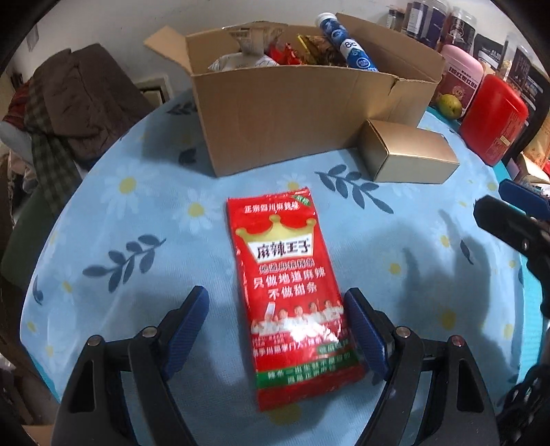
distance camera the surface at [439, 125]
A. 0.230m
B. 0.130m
A
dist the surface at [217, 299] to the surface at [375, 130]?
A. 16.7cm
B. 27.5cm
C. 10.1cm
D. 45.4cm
A
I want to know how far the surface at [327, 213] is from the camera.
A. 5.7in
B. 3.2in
A
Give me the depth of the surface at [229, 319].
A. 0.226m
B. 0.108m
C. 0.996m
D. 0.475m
B
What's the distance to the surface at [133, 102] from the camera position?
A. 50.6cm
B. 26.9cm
A
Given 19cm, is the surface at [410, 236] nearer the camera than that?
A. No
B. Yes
B
